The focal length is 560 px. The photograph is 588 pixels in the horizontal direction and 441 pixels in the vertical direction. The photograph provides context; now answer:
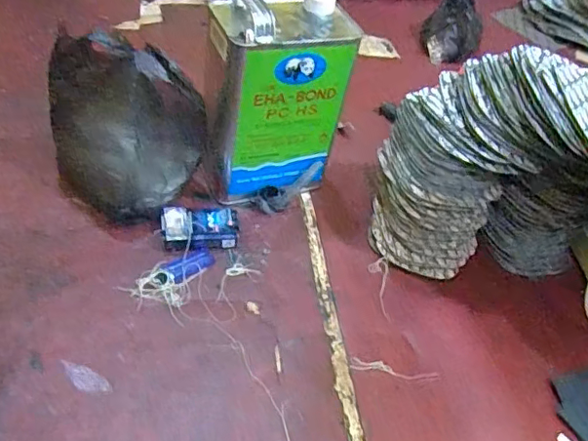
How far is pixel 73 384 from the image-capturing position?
58.4cm

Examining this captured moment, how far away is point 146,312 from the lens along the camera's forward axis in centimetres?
65.7

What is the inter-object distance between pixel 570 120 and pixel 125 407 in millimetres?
551

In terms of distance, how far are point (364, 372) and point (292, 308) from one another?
115mm

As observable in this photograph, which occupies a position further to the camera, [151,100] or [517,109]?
[151,100]

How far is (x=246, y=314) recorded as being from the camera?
667 mm

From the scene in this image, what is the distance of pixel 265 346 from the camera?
0.64 metres

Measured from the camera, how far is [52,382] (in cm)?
58.6

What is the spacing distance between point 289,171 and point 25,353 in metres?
0.40

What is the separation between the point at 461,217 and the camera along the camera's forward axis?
0.72 metres

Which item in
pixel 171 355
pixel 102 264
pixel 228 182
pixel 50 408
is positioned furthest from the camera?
pixel 228 182

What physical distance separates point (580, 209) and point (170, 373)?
55.0cm

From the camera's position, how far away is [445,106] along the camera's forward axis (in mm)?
703

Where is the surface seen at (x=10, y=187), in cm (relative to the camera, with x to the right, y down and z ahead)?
(-39.1, -4.3, 78.7)

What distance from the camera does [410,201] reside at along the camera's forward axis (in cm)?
72.5

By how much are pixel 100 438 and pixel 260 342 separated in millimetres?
192

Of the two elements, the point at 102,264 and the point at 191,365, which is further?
the point at 102,264

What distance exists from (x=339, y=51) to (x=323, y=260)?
0.27m

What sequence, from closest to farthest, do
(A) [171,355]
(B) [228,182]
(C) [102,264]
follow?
(A) [171,355], (C) [102,264], (B) [228,182]

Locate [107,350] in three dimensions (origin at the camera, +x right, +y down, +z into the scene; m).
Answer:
(-0.204, 0.145, 0.619)

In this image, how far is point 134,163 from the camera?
2.326ft

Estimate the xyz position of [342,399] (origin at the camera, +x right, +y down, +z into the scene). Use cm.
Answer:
(5.4, 19.7, 60.9)

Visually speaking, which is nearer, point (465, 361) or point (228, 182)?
point (465, 361)
